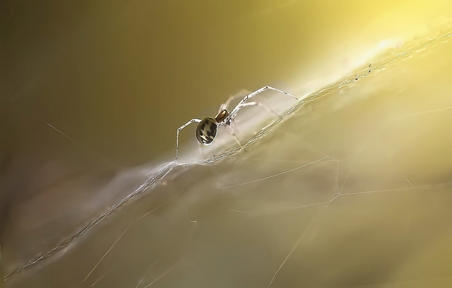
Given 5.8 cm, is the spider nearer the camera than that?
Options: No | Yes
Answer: Yes
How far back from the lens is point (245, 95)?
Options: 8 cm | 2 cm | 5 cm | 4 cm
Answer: 4 cm
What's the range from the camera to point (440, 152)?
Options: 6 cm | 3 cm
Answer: 3 cm
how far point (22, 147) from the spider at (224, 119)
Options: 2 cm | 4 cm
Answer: 2 cm
